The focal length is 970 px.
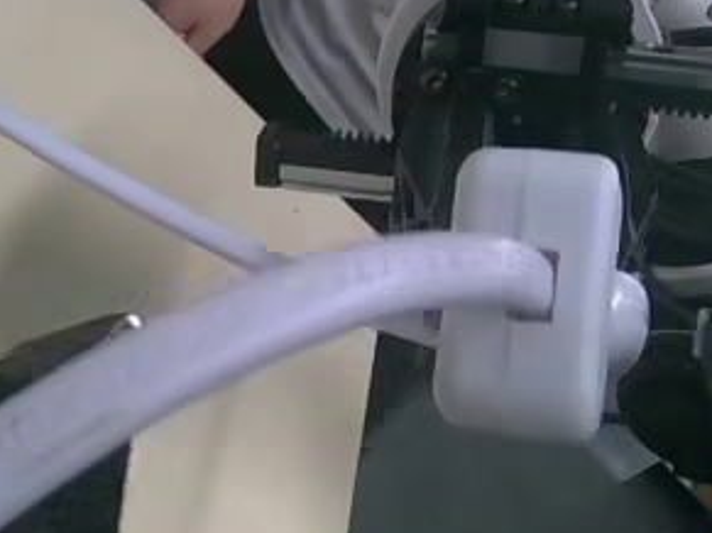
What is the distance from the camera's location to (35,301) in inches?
12.46

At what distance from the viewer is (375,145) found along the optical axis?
201 mm

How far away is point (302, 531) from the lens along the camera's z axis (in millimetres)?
339

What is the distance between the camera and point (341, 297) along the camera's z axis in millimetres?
65

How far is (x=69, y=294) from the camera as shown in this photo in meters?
0.332

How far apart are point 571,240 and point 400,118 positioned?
0.099 metres

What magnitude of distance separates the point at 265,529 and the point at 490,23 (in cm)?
20.7

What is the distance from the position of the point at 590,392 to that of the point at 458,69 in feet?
0.316

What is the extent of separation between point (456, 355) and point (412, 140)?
0.087 metres

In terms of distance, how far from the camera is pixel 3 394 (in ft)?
0.253

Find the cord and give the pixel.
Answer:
(50, 424)

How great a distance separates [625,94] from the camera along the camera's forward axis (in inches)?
7.03

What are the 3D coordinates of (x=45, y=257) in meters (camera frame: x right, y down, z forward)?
(-0.108, -0.003, 0.336)

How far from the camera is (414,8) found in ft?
0.671

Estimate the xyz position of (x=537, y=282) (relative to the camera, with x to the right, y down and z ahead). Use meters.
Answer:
(0.016, 0.001, 0.086)
